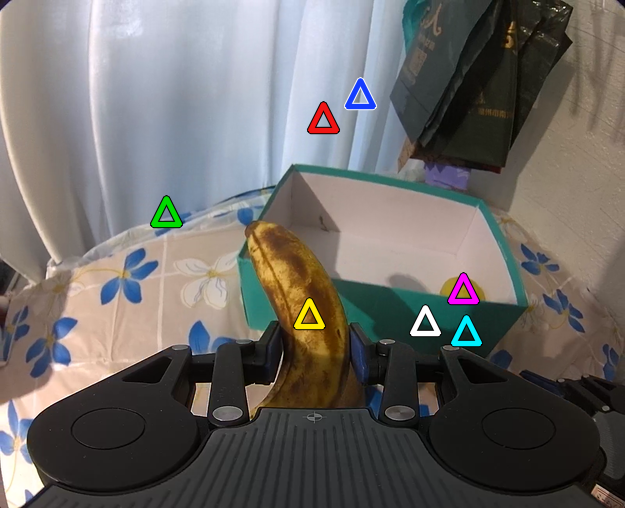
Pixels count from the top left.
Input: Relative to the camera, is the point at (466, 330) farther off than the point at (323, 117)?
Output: Nope.
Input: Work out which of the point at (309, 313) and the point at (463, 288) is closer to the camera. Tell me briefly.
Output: The nearer one is the point at (309, 313).
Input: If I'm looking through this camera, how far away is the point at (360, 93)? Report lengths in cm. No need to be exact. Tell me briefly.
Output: Estimated at 50 cm.
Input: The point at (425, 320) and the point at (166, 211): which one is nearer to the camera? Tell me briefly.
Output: It's the point at (425, 320).
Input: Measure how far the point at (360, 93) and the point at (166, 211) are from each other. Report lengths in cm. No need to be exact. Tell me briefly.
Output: Estimated: 43 cm.
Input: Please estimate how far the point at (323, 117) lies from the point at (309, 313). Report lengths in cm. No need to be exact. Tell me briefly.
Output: Around 49 cm.
